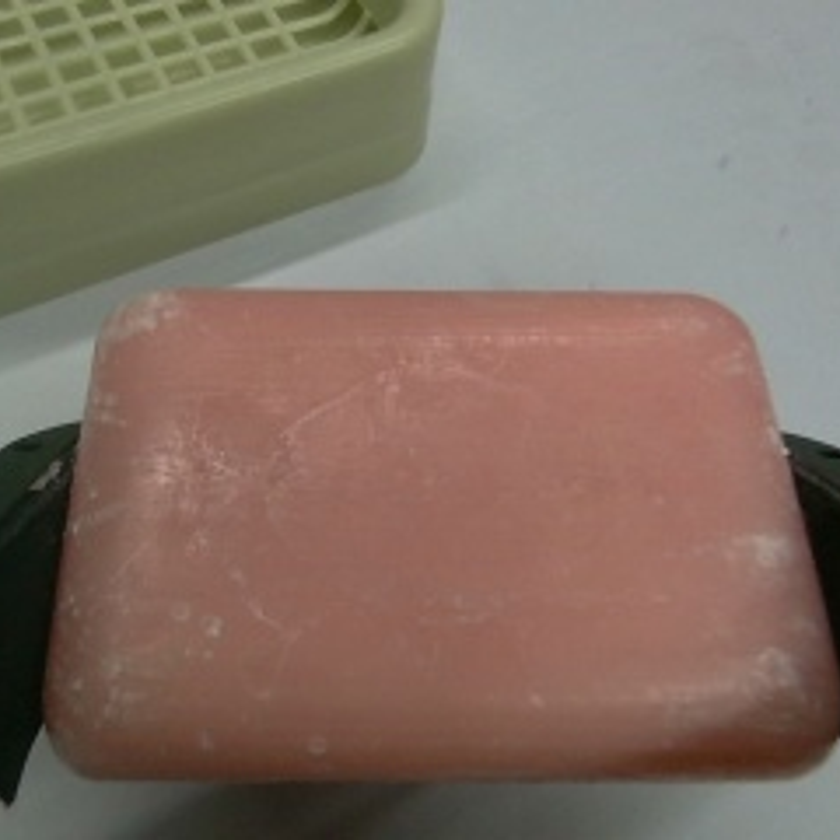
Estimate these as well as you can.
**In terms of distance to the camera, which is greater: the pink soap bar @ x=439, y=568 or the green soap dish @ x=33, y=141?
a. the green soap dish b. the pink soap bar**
a

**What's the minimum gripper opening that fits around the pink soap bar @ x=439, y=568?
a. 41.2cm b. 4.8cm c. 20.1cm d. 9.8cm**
b

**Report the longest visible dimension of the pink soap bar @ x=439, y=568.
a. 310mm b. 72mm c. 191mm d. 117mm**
b

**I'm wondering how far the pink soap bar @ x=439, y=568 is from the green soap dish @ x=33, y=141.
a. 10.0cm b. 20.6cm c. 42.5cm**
a

